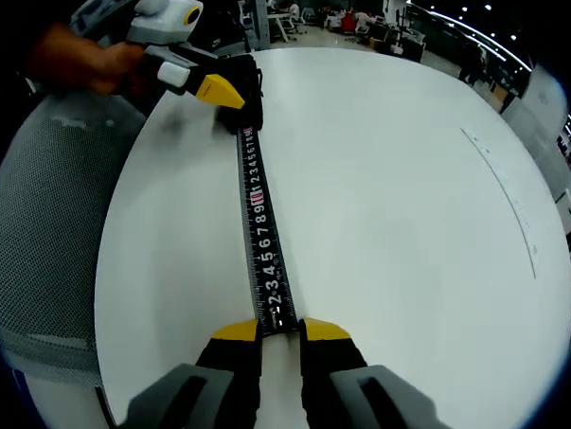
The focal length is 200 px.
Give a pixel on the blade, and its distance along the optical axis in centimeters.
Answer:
[262, 252], 13.6 centimeters

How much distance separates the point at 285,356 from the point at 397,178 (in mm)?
191

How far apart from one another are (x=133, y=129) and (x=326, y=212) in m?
0.364

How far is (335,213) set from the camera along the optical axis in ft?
0.541

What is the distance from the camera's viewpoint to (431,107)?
0.901 ft

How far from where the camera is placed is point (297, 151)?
20.3 cm

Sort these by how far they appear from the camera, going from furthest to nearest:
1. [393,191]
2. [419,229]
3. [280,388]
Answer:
[393,191]
[419,229]
[280,388]

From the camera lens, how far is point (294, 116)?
238mm

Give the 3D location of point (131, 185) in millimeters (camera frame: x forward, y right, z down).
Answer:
(200, -198, -41)

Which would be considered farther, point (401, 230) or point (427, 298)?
point (401, 230)

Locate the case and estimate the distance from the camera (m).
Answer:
(252,91), 0.185 m

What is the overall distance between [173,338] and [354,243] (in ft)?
0.537

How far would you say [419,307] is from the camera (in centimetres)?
12.1

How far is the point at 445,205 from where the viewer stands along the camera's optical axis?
0.165 metres

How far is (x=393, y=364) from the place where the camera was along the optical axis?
0.331 ft

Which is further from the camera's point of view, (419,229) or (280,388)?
(419,229)

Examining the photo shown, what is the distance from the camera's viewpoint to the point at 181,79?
0.148m

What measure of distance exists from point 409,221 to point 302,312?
124 mm

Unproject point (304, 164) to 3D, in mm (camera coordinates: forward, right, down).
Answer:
(193, 19, -50)
